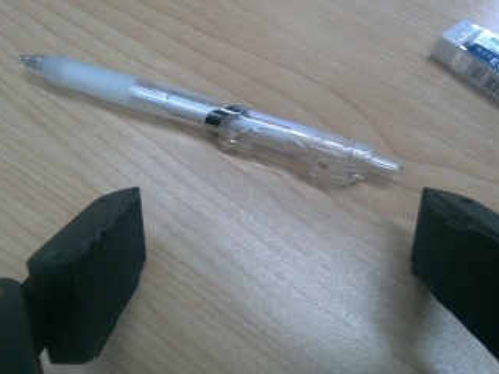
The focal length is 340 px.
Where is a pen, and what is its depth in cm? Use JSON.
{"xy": [297, 150], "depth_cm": 11.2}
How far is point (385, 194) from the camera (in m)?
0.11
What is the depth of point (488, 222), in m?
0.07
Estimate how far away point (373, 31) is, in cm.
15.1
